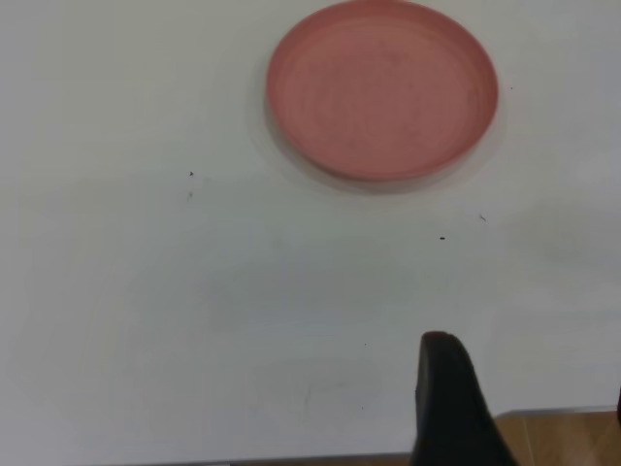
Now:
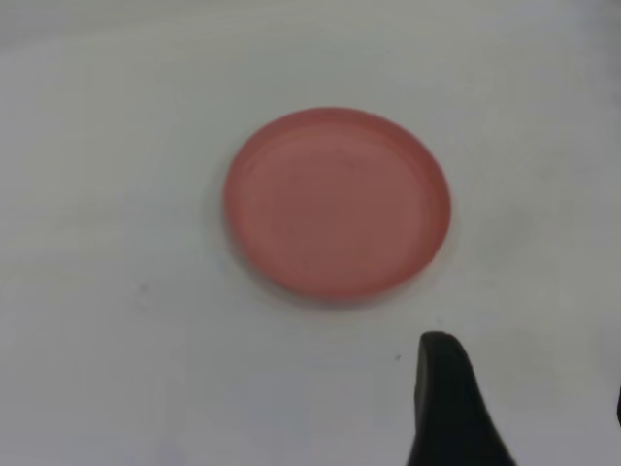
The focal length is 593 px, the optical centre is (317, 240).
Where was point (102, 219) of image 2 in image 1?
[150, 110]
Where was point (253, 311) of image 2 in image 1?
[298, 195]
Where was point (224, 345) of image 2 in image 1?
[270, 225]
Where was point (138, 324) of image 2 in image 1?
[187, 206]
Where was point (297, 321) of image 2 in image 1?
[341, 205]
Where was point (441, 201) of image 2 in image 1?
[488, 89]
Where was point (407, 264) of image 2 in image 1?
[451, 151]
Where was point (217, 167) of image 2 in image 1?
[261, 60]
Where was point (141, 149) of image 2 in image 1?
[185, 43]
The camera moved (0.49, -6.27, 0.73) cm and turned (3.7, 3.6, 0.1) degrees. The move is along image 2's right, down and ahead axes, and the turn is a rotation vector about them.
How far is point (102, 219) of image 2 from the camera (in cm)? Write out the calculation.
In image 1: (150, 110)
Lens distortion: small
Corrected for the turn = (150, 110) rotated by (-3.7, -3.6, -0.1) degrees = (111, 148)
Parallax in y = 148 - 219 = -71 px
Pixels from centre = 148 - 240 = -92 px
Depth = (focal length · move down - pixels from centre · move ahead) / parallax = (593 · (-6.27) - (-92) · 0.73) / (-71) = (-3718.11 - (-67.16)) / (-71) = -3650.95 / (-71) = 51.4 cm
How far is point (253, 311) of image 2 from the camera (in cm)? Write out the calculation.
In image 1: (298, 195)
Lens distortion: small
Corrected for the turn = (298, 195) rotated by (-3.7, -3.6, -0.1) degrees = (261, 233)
Parallax in y = 233 - 311 = -78 px
Pixels from centre = 233 - 240 = -7 px
Depth = (focal length · move down - pixels from centre · move ahead) / parallax = (593 · (-6.27) - (-7) · 0.73) / (-78) = (-3718.11 - (-5.11)) / (-78) = -3713 / (-78) = 47.6 cm
